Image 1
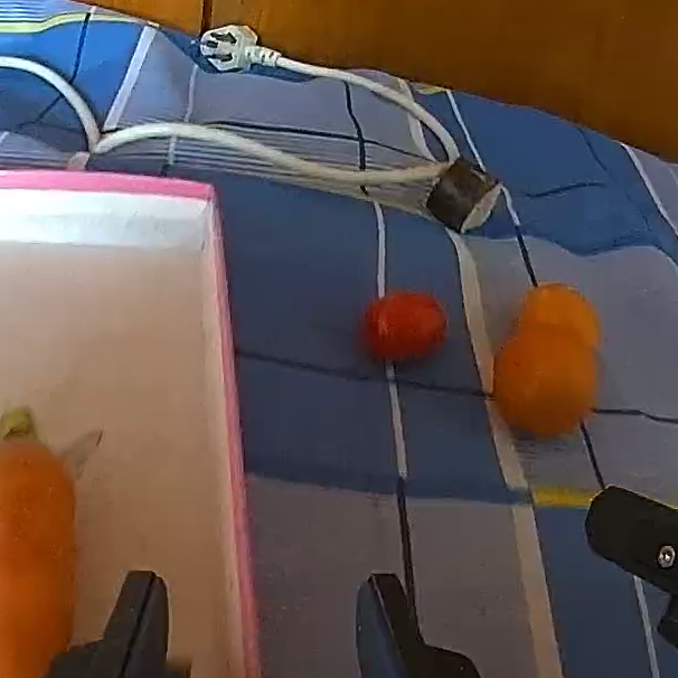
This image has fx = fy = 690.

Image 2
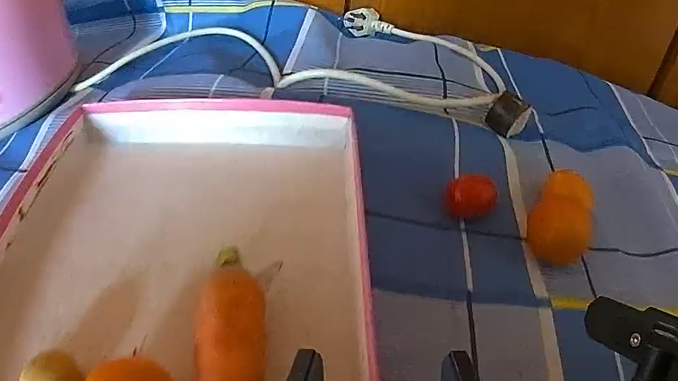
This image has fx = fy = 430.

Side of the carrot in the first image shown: left.
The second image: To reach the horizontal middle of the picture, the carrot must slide right.
